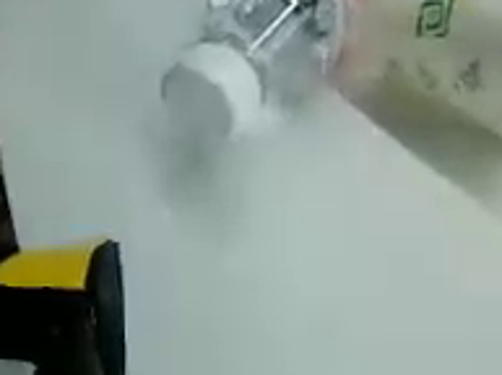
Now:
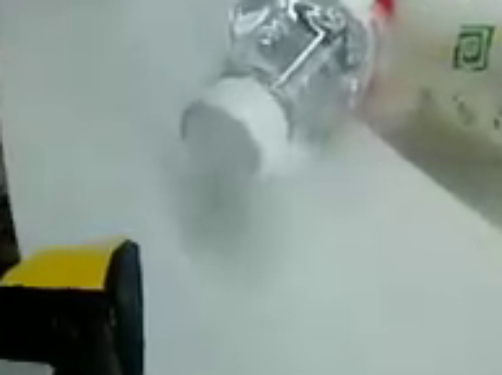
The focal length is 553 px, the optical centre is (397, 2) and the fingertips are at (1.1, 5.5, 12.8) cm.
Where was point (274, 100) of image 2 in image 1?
[248, 65]
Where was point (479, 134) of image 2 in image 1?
[441, 97]
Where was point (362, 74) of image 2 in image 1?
[333, 42]
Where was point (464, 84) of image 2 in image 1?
[427, 51]
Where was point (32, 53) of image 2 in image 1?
[21, 29]
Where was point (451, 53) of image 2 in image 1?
[415, 21]
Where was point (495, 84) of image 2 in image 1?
[456, 50]
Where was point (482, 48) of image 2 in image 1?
[443, 15]
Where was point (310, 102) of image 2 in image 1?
[283, 68]
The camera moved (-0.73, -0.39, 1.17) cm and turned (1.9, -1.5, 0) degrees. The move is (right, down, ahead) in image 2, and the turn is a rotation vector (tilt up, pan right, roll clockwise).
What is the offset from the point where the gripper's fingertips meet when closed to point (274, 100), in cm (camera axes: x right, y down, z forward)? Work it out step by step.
In image 1: (248, 65)
Lens distortion: small
Corrected for the turn = (248, 65) rotated by (-1.9, 1.5, 0) degrees = (263, 83)
Parallax in y = 83 − 100 = -17 px
Pixels from centre = 83 − 2 = 81 px
Depth = (focal length × move down − pixels from centre × move ahead) ÷ parallax = (553 × (-0.39) − 81 × 1.17) ÷ (-17) = (-215.67 − 94.77) ÷ (-17) = -310.44 ÷ (-17) = 18.3 cm
Right of the camera ≈ -4.2 cm
Down from the camera ≈ 3.4 cm
Offset = (right, down, depth) − fingertips = (-4.2, 3.4, 18.3) − (1.1, 5.5, 12.8) = (-5.3, -2.1, 5.5) cm
If I closed now, would that point be between the fingertips? no
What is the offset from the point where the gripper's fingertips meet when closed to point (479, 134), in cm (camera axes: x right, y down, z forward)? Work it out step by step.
In image 1: (441, 97)
Lens distortion: too large to triangulate
Estimated depth ≈ 19.5 cm
Right of the camera ≈ 3.0 cm
Down from the camera ≈ 4.8 cm
Offset = (right, down, depth) − fingertips = (3.0, 4.8, 19.5) − (1.1, 5.5, 12.8) = (1.9, -0.7, 6.7) cm
If I closed now, would that point be between the fingertips? no
